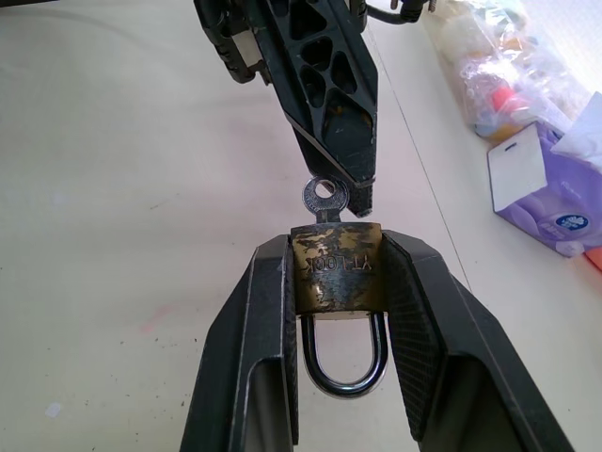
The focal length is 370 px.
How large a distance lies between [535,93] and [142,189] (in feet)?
1.25

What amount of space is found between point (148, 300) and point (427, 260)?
0.15 meters

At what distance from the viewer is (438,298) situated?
66 millimetres

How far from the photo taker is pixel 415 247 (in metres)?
0.08

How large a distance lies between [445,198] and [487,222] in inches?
2.12

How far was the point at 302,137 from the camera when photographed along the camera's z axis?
0.360 feet

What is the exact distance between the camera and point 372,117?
0.10m

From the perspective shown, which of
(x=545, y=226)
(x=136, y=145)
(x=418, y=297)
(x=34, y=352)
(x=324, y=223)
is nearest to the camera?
(x=418, y=297)

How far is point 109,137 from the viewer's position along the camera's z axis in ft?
0.69

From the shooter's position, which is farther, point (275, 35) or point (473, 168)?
point (473, 168)

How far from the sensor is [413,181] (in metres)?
0.32

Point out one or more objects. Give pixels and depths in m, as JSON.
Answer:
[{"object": "brass padlock", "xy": [338, 267], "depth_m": 0.094}, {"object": "key", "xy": [324, 198], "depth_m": 0.107}]

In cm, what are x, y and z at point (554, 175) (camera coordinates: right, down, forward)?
(22.7, -4.4, 32.7)

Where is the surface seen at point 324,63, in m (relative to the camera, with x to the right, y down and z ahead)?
(0.008, -0.044, 0.101)

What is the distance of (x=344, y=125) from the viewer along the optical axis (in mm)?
102

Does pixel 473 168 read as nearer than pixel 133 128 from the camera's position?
No

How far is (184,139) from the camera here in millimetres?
230

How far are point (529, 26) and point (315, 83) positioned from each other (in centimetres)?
59.9
